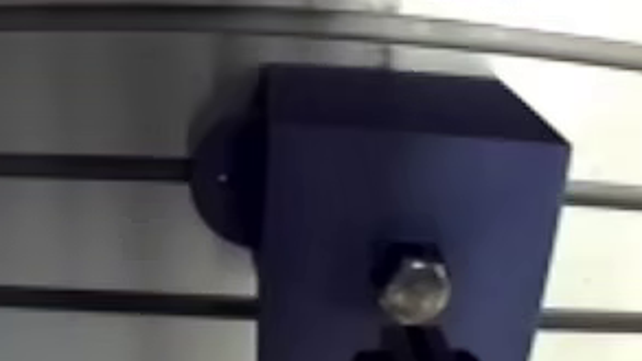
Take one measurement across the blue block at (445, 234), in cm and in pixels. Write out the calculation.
Real span ≈ 7.4 cm
Edges: (262, 228), (553, 238)
Apparent span = √((553 - 262)² + (238 - 228)²) = 291 px
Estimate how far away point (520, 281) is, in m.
0.209
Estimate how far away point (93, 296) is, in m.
0.297
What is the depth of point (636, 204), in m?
0.282
